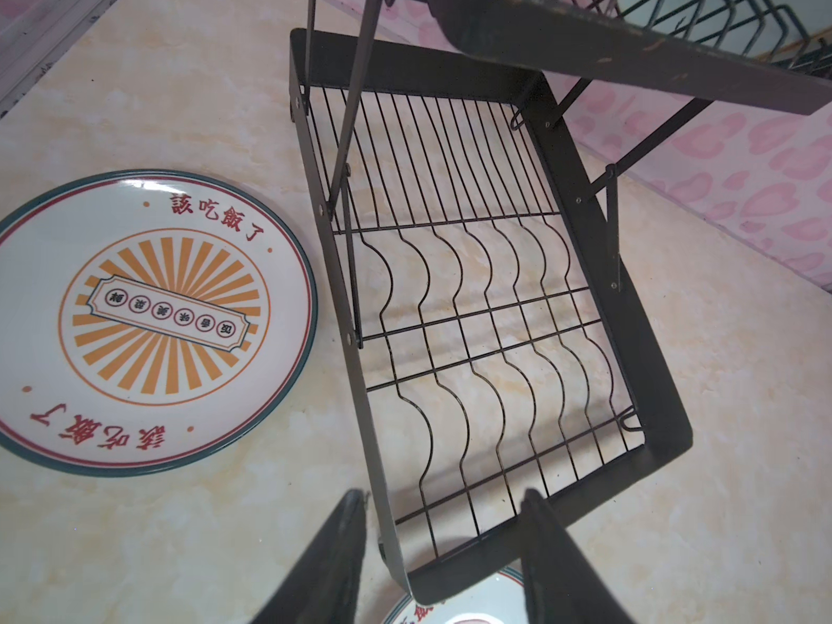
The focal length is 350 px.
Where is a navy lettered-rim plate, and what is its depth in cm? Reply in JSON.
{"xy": [132, 300], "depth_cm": 24.9}
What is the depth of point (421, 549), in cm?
27.0
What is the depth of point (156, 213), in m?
0.267
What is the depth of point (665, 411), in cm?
34.0
